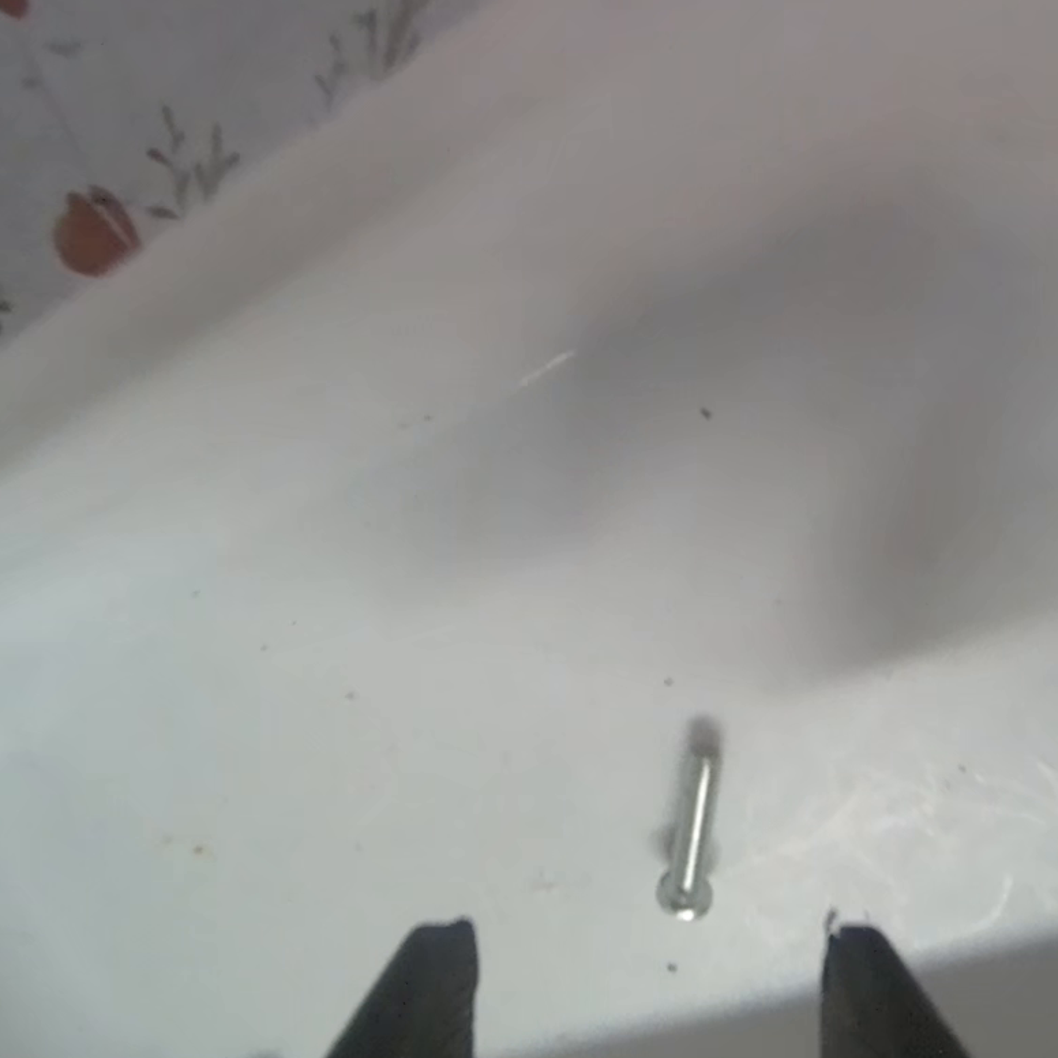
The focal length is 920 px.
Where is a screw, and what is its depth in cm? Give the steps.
Location: (685, 896)
Edge pixels: (683, 919), (695, 720)
Apparent size = sqrt((695 - 683)^2 + (919 - 720)^2) = 199 px
Actual size: about 2.8 cm
Depth = focal length * actual size / apparent size = 920 * 2.8 / 199 = 12.9 cm
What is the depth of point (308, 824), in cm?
14.7
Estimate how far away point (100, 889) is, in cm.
16.4
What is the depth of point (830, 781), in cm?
12.2
